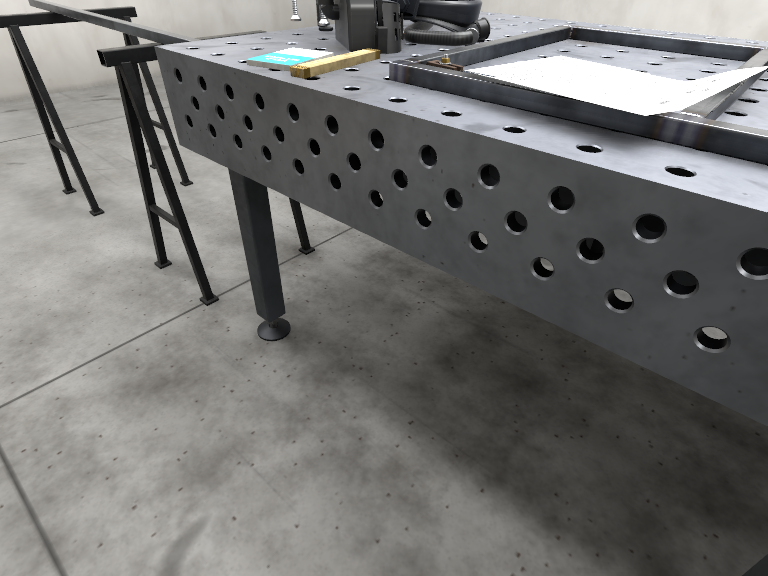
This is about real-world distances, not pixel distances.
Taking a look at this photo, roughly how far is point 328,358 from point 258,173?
66.1 cm

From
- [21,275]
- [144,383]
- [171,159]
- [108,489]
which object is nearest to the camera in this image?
[108,489]

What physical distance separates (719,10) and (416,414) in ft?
13.834

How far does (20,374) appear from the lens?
1.357 m

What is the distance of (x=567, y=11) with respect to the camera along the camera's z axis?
4.225 m

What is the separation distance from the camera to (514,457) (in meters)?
1.162

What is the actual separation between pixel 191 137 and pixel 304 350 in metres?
0.700

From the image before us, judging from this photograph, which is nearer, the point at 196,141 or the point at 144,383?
the point at 196,141

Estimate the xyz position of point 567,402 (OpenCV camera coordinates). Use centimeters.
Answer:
(52.7, 32.9, 130.6)

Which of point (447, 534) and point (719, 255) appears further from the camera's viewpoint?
point (447, 534)

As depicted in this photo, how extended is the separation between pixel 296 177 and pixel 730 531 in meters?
1.225

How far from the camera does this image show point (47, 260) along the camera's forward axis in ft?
6.037

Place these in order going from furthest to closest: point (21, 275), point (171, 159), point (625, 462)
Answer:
point (171, 159) → point (21, 275) → point (625, 462)

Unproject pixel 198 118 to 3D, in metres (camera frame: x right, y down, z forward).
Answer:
(-0.424, -0.387, 1.038)

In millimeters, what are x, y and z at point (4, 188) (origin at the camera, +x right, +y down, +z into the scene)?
(-1973, -517, 2364)

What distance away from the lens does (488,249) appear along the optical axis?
649mm

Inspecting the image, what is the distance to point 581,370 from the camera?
140.6cm

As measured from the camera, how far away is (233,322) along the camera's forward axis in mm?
1558

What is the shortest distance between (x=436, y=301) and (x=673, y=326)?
3.792 feet

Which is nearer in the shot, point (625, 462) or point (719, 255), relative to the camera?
point (719, 255)

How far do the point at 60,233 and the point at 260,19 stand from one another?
394.9cm

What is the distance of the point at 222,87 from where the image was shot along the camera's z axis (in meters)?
0.917

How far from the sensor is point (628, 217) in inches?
19.69
